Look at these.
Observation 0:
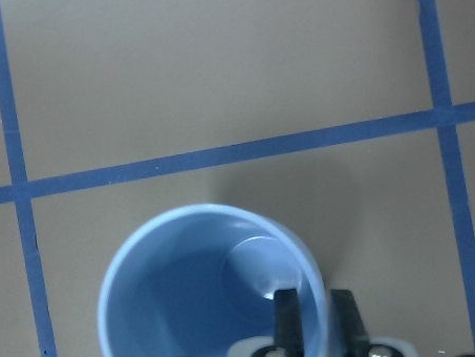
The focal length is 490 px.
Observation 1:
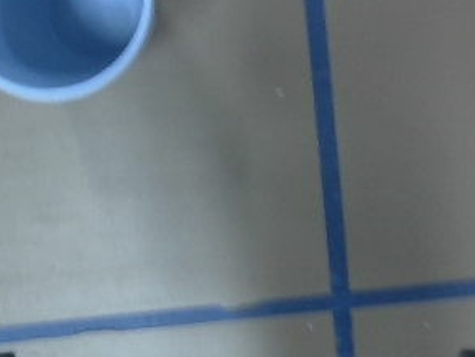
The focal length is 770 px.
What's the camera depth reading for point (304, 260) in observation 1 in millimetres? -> Around 413 mm
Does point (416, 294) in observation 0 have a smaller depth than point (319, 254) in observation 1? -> Yep
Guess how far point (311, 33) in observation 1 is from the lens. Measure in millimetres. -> Around 393 mm
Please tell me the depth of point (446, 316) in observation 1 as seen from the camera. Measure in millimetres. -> Around 418 mm
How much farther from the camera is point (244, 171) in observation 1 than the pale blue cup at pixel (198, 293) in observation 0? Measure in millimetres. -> 164 mm
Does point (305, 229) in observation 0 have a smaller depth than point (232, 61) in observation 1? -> Yep
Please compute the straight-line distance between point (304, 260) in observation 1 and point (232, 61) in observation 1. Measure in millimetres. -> Around 112 mm
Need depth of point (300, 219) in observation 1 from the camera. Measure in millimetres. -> Around 409 mm
